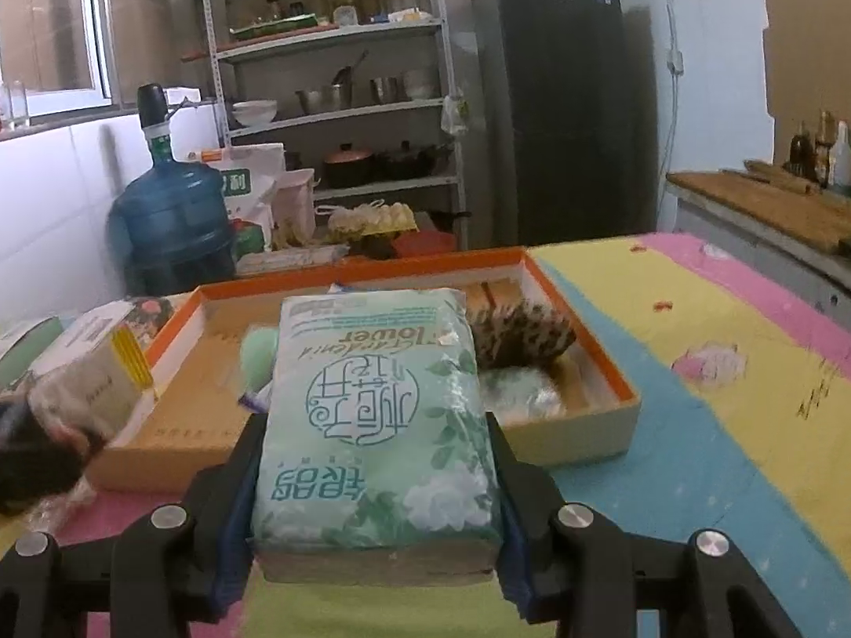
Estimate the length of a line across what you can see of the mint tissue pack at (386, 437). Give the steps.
Actual size ≈ 4.8 cm
Edge pixels: (264, 442), (488, 434)
Size in pixels = √((488 - 264)² + (442 - 434)²) = 224 px
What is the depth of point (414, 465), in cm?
9.1
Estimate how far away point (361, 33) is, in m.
1.837
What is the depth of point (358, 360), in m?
0.115
